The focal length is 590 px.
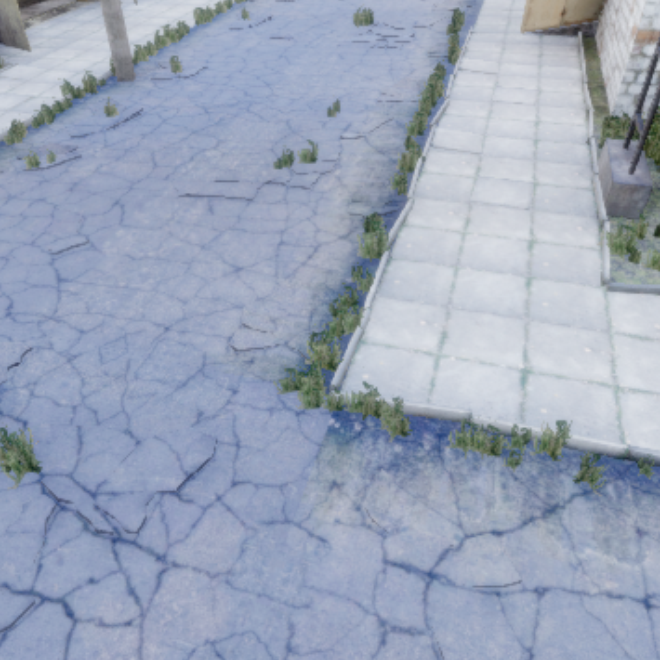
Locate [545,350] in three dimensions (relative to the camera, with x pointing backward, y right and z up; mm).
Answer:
(-7441, 2623, -263)

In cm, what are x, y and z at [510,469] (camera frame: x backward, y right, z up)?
(-605, 180, -141)

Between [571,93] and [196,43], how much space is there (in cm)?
1100

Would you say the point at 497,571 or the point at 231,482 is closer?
the point at 497,571

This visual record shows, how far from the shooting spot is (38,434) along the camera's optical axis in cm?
627

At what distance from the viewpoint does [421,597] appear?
5.02 m

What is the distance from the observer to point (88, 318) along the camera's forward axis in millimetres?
7903

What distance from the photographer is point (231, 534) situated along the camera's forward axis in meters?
5.44

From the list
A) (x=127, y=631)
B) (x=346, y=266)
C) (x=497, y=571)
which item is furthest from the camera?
(x=346, y=266)

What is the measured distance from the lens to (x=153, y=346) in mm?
7471

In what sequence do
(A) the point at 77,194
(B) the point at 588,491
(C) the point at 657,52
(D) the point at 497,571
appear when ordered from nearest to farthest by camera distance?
(D) the point at 497,571 → (B) the point at 588,491 → (C) the point at 657,52 → (A) the point at 77,194

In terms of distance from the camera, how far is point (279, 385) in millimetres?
6944

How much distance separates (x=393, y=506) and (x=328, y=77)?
12942mm

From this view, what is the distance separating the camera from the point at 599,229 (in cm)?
964

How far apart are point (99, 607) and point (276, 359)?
11.0 feet

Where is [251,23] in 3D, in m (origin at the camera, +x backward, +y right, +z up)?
(-20.07, -2.67, 10.24)

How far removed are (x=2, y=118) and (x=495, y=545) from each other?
14183 millimetres

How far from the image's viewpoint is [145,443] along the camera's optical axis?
20.4ft

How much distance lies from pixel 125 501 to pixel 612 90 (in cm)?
1342

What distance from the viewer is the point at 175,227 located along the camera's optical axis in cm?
976

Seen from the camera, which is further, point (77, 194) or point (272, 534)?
point (77, 194)

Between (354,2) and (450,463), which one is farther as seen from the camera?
(354,2)

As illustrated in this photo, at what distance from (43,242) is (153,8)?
1655 cm
